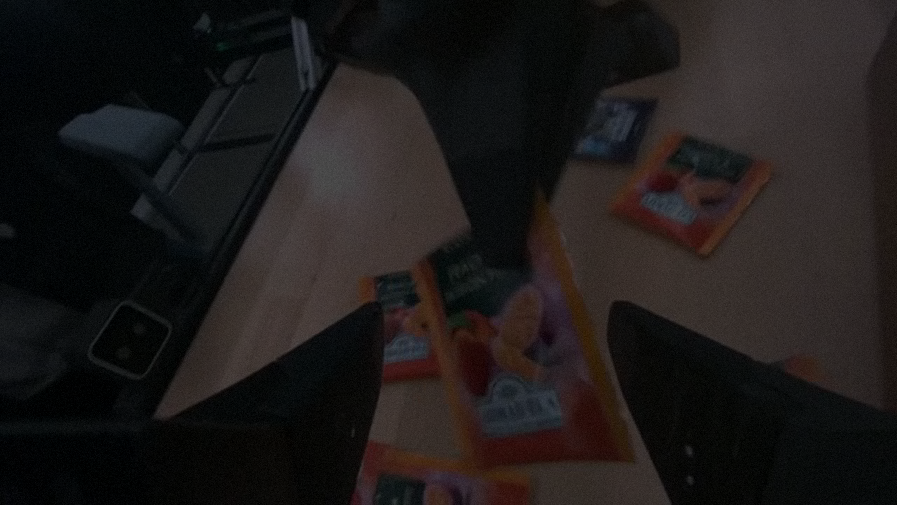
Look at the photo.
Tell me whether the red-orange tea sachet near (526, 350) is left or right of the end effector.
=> right
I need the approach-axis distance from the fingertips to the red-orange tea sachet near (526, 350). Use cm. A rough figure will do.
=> 2
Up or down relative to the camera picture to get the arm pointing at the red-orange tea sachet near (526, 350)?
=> down
